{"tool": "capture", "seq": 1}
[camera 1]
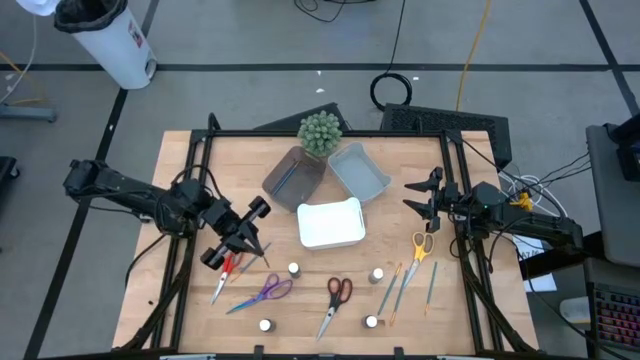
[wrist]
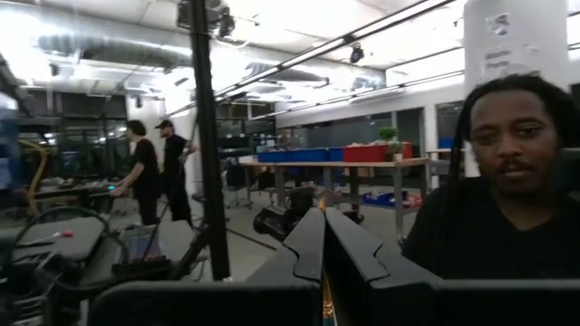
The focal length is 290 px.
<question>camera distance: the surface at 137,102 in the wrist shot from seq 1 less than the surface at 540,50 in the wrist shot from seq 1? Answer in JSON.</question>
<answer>{"answer": false}</answer>
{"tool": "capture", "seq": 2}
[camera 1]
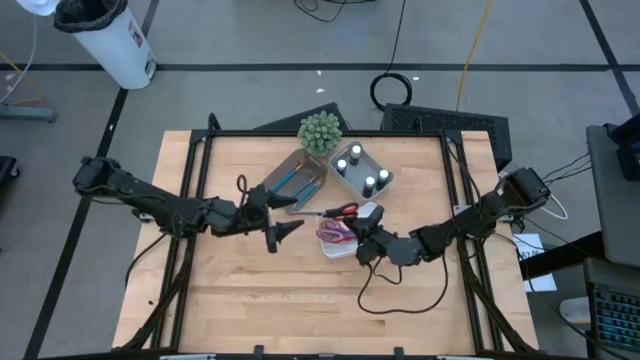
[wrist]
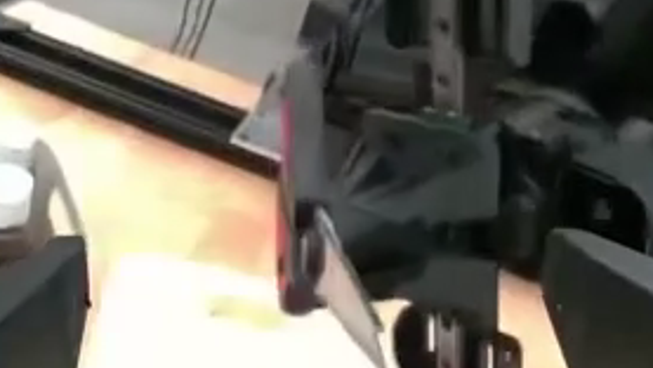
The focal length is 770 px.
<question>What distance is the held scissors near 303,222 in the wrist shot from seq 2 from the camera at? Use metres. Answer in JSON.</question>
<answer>{"answer_m": 0.26}</answer>
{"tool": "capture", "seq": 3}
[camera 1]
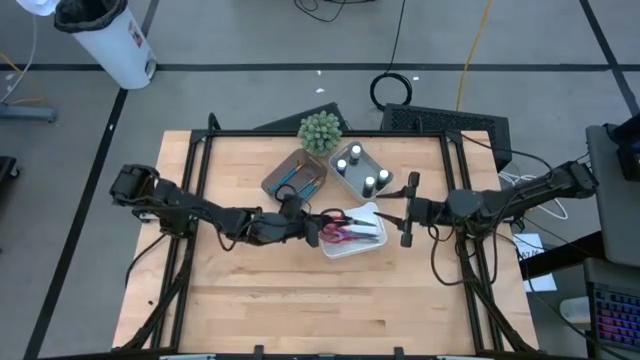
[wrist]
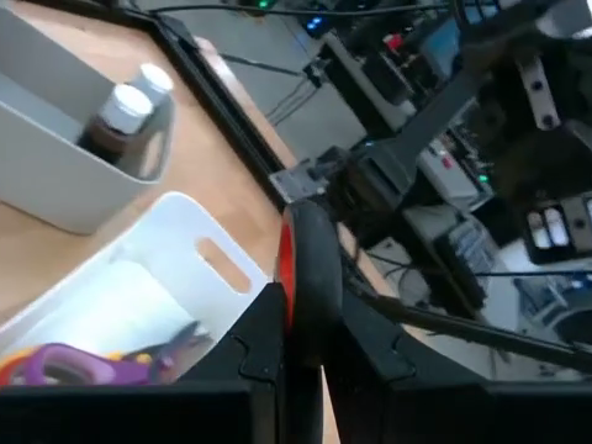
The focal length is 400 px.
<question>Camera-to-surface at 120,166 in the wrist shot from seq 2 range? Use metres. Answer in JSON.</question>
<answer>{"answer_m": 0.60}</answer>
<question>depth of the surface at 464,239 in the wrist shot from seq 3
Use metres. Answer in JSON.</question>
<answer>{"answer_m": 0.91}</answer>
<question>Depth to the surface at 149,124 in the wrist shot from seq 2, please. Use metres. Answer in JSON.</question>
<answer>{"answer_m": 0.66}</answer>
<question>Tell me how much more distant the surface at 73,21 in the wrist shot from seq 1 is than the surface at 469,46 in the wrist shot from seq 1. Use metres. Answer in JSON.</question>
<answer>{"answer_m": 0.97}</answer>
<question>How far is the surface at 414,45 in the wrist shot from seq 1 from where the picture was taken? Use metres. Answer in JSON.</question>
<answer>{"answer_m": 4.29}</answer>
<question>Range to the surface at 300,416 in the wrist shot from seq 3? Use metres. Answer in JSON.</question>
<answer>{"answer_m": 0.08}</answer>
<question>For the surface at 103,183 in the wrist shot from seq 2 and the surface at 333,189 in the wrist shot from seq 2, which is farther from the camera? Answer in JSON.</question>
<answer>{"answer": "surface at 103,183 in the wrist shot from seq 2"}</answer>
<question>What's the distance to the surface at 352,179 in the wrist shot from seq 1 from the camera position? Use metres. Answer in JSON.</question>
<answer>{"answer_m": 3.69}</answer>
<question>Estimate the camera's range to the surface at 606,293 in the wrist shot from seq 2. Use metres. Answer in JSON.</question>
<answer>{"answer_m": 0.10}</answer>
